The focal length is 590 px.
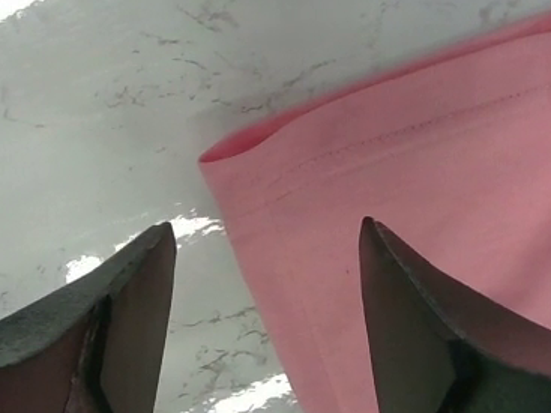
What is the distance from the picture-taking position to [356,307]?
0.194 meters

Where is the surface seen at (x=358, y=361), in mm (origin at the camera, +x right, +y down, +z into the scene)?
(28, 52, 202)

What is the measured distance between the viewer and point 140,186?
0.565ft

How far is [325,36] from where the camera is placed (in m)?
0.160

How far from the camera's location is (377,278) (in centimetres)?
12.2

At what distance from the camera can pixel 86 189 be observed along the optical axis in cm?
17.1

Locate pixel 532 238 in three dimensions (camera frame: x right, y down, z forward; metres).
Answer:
(0.083, 0.010, 0.191)

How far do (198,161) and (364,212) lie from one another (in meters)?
0.053

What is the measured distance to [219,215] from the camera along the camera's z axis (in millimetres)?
178

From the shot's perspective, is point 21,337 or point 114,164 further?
point 114,164

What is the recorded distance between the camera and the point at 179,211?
6.93 inches

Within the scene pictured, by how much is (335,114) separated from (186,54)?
0.045 m

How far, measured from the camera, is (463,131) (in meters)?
0.175

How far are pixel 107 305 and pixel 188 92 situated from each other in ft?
0.276

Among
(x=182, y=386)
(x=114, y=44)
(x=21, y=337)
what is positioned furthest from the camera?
(x=182, y=386)

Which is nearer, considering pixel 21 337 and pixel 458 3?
pixel 21 337

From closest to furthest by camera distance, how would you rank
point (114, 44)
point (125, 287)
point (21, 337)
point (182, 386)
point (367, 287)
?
point (21, 337) → point (125, 287) → point (367, 287) → point (114, 44) → point (182, 386)

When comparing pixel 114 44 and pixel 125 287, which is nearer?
pixel 125 287

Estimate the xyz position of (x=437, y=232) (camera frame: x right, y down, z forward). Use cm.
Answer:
(5.1, 0.8, 18.7)

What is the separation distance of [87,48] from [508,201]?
0.134m

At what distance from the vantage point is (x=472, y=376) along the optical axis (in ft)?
0.220

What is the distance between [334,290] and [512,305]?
62 millimetres

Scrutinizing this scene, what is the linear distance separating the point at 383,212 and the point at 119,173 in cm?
8.0
